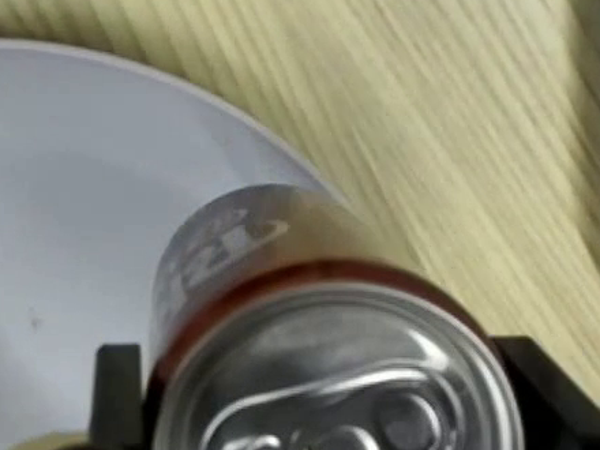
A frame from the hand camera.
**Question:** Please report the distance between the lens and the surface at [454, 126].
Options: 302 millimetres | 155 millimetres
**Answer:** 302 millimetres

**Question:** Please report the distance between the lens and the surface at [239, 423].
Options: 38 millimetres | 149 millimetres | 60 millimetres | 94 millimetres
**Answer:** 149 millimetres

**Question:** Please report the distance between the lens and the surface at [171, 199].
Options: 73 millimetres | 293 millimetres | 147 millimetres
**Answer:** 293 millimetres

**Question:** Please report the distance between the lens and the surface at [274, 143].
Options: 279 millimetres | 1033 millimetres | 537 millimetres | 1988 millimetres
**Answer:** 279 millimetres

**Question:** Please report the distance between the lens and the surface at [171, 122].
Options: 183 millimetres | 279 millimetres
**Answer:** 279 millimetres

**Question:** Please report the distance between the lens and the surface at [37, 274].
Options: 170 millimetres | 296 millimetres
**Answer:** 296 millimetres

